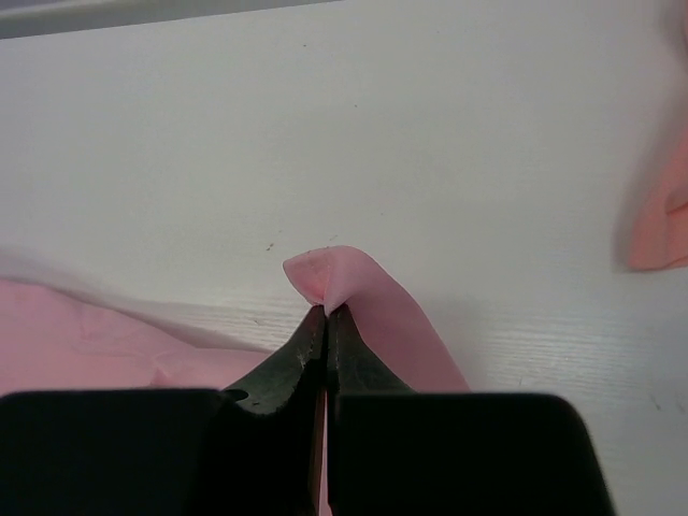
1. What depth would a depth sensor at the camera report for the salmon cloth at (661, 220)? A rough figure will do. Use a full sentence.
From the viewpoint of this photo, the salmon cloth at (661, 220) is 21 cm away.
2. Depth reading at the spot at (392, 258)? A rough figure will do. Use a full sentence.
The spot at (392, 258) is at a depth of 27 cm.
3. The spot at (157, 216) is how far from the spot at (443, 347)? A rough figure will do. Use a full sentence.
A straight line from the spot at (443, 347) to the spot at (157, 216) would be 23 cm long.
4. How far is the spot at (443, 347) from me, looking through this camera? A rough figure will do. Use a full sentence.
As far as I can tell, the spot at (443, 347) is 24 cm from the camera.
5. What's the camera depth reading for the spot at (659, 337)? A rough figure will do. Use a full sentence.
The camera is separated from the spot at (659, 337) by 22 cm.
